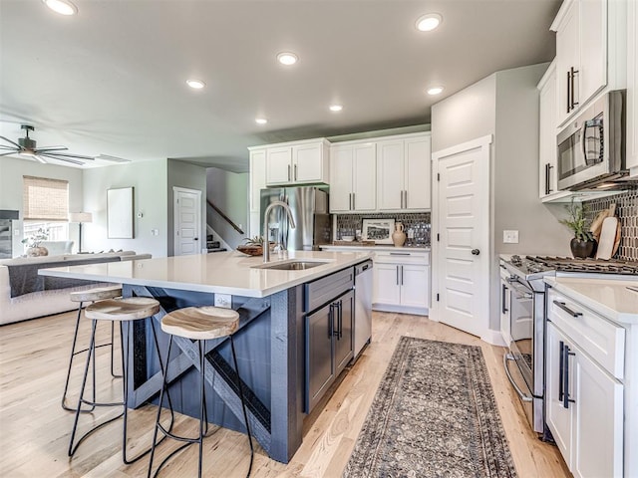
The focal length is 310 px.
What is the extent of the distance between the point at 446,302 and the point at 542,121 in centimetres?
207

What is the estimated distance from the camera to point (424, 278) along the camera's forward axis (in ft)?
13.0

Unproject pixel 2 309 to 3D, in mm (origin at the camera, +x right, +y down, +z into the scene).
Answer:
(-3592, 798, 3523)

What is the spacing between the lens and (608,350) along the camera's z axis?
1.01 m

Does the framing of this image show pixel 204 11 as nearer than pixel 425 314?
Yes

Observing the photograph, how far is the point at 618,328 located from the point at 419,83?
9.93 feet

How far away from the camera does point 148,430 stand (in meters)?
1.74

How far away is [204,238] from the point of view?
7.65 meters

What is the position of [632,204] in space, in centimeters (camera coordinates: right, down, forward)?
(203, -22, 201)

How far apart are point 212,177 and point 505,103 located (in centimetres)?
775

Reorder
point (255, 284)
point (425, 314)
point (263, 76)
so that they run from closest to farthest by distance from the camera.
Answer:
point (255, 284), point (263, 76), point (425, 314)

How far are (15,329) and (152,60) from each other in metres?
3.30

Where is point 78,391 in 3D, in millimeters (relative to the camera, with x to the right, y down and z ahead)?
(-1663, 1057, 2145)

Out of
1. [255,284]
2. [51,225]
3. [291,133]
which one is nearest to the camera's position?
[255,284]

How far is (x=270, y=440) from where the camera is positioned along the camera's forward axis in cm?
152

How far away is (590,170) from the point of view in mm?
1703

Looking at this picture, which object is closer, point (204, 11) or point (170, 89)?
point (204, 11)

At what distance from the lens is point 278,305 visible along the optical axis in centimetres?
146

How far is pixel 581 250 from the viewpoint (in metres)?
2.32

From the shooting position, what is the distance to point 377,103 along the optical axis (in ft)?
12.6

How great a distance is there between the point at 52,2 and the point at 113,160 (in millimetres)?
5492

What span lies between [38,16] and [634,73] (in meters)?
3.69
